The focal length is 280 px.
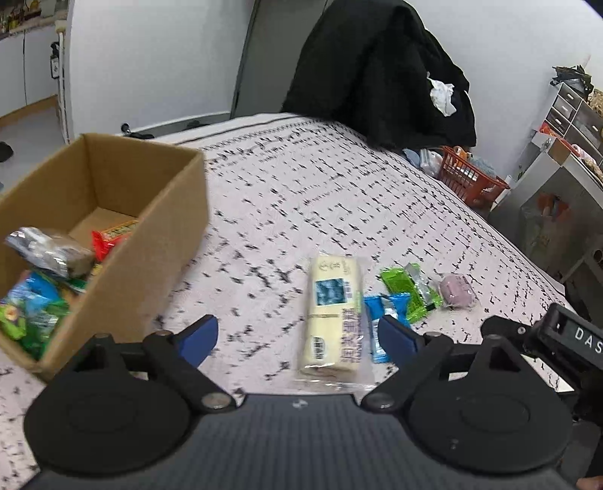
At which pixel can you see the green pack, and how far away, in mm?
(409, 288), 259 mm

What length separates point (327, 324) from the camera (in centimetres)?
21.1

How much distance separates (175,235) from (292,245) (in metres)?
0.13

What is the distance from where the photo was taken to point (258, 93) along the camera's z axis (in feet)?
4.31

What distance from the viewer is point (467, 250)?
36.5cm

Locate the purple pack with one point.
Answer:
(458,290)

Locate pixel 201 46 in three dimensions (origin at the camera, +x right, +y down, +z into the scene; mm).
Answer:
(-483, -1008, 1050)

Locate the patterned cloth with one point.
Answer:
(302, 196)

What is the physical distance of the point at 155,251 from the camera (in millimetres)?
167

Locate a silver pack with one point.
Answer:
(49, 251)

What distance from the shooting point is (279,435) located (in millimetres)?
49

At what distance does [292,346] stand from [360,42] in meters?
0.52

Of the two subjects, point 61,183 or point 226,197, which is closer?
point 61,183

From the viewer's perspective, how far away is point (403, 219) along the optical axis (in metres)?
0.37

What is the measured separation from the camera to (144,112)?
1097 mm

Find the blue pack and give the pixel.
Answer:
(379, 320)

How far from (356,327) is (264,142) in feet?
1.14

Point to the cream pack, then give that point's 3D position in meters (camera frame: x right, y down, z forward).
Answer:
(334,315), at (0.028, 0.051, 0.216)

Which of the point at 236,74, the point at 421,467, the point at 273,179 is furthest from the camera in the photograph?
the point at 236,74

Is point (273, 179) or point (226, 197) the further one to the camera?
point (273, 179)

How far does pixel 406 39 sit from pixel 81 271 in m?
0.66

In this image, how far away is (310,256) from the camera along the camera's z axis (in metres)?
0.29

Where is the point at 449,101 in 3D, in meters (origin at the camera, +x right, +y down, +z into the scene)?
(0.365, -0.362, 0.538)
